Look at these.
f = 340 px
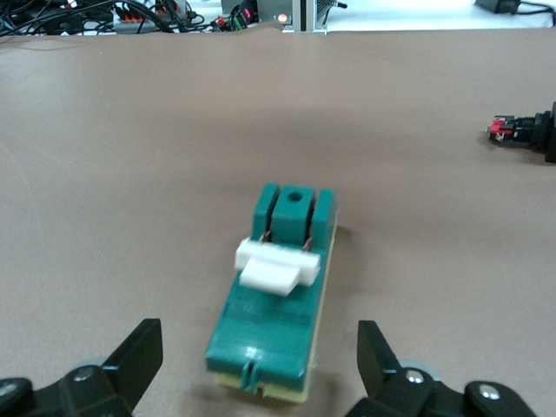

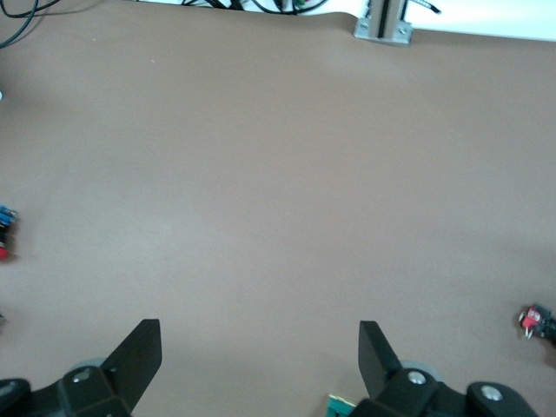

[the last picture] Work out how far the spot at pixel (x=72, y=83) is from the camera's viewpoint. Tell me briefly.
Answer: Somewhere near 0.567 m.
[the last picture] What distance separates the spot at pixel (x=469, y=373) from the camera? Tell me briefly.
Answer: About 0.350 m from the camera.
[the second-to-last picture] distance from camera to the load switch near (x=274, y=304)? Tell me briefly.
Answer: About 0.158 m.
